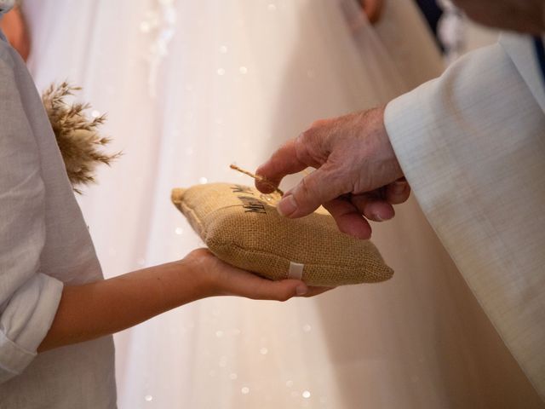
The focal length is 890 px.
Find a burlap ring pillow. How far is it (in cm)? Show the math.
Position in the image: (278, 238)
Edges: (172, 200), (388, 277)
Size in the image = √((388 - 172)² + (277 - 200)²) = 229 px
True size ≈ 20.0 cm
Distance from the camera = focal length · true size / size in the image = 890 · 20.0 / 229 = 77.7 cm
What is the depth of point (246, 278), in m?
0.769
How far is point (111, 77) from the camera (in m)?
1.129
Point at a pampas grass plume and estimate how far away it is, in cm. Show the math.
Position in the image: (77, 135)
Edges: (54, 83), (95, 182)
Size in the image = √((95 - 54)² + (182 - 83)²) = 107 px
True size ≈ 9.8 cm
Distance from the camera = focal length · true size / size in the image = 890 · 9.8 / 107 = 81.5 cm
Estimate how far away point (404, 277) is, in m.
0.981
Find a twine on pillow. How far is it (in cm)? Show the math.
Position in the image: (257, 178)
Edges: (231, 164), (283, 192)
Size in the image = √((283 - 231)² + (192 - 164)²) = 59 px
True size ≈ 5.6 cm
Distance from the camera = focal length · true size / size in the image = 890 · 5.6 / 59 = 84.5 cm
